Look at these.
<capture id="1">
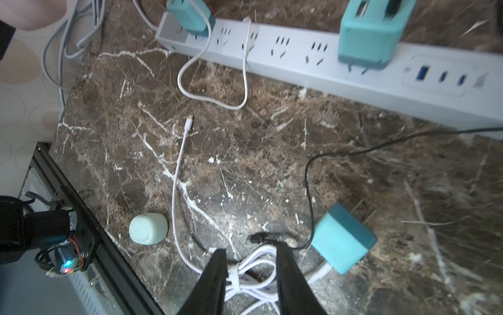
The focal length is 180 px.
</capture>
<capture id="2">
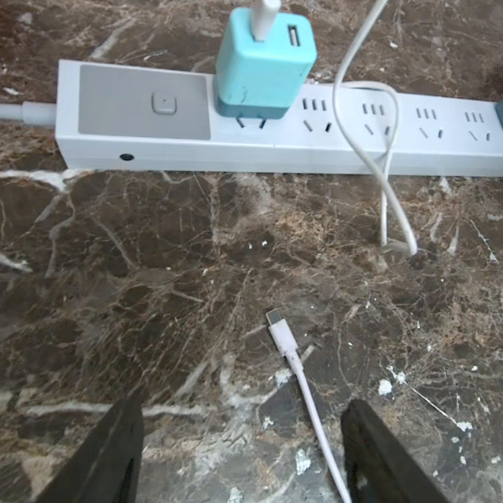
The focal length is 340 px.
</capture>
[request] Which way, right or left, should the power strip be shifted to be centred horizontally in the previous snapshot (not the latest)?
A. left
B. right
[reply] A.
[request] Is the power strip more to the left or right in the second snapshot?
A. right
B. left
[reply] B.
